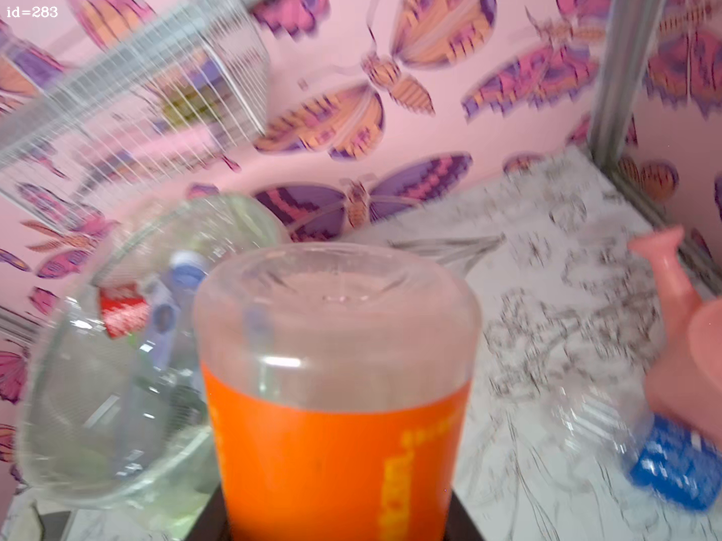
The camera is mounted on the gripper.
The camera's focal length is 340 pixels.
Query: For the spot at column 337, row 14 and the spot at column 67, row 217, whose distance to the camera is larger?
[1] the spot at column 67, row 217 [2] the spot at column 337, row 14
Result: [1] the spot at column 67, row 217
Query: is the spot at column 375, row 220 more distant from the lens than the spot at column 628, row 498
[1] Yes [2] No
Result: [1] Yes
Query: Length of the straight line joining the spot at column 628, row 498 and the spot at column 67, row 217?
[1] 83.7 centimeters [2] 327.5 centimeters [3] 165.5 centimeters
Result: [1] 83.7 centimeters
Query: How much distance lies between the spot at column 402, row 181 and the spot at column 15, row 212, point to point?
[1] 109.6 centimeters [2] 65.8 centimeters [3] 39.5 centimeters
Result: [2] 65.8 centimeters
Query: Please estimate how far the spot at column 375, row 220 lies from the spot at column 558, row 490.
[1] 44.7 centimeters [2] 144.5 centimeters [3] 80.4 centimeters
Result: [1] 44.7 centimeters
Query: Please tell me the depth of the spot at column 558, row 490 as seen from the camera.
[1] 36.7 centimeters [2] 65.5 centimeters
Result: [1] 36.7 centimeters
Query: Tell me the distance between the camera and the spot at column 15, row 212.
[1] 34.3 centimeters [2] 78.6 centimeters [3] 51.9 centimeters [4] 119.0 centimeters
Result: [3] 51.9 centimeters
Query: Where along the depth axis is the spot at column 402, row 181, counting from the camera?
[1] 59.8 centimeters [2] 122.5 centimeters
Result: [1] 59.8 centimeters
